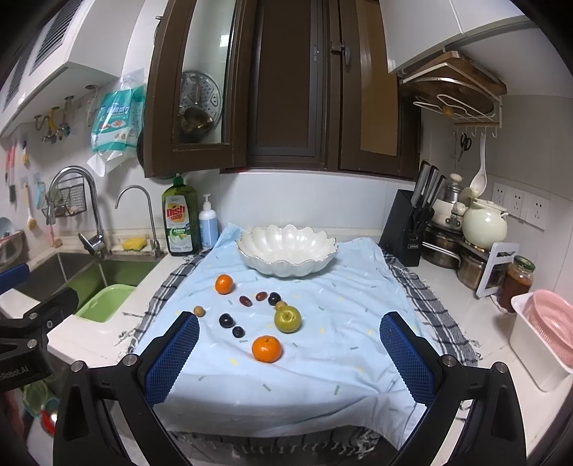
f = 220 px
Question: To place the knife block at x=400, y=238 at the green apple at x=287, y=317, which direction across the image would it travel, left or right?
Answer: left

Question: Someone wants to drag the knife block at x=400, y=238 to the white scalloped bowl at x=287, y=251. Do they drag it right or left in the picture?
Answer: left

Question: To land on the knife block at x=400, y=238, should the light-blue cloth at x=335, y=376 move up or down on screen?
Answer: up

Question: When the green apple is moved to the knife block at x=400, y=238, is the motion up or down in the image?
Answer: up

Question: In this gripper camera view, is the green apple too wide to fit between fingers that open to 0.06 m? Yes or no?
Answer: no

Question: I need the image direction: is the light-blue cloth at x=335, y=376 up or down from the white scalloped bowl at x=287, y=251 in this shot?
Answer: down

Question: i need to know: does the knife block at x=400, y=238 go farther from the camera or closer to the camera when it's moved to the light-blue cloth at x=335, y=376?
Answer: closer

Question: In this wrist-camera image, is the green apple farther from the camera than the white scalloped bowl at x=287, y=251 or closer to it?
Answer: closer

